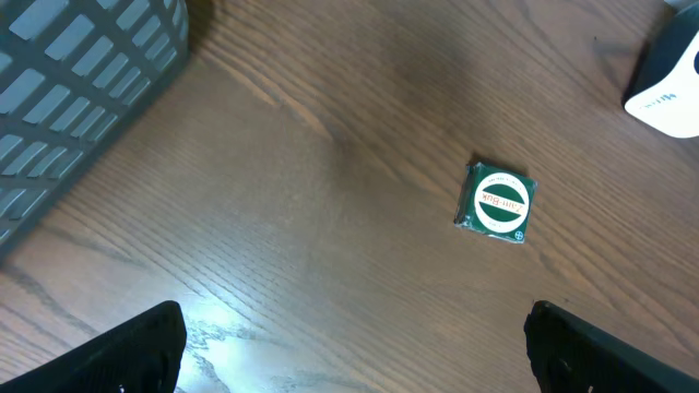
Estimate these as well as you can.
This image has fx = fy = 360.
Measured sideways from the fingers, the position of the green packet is five inches right.
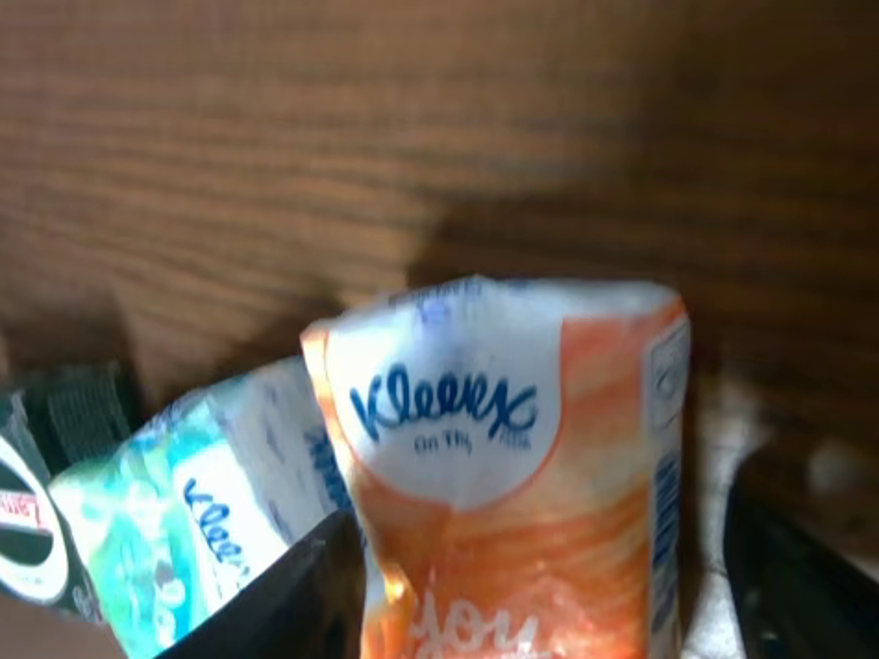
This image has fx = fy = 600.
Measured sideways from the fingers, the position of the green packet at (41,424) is five inches left.
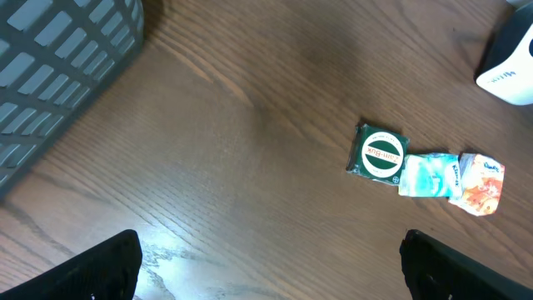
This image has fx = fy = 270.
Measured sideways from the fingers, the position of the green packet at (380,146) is five inches right.
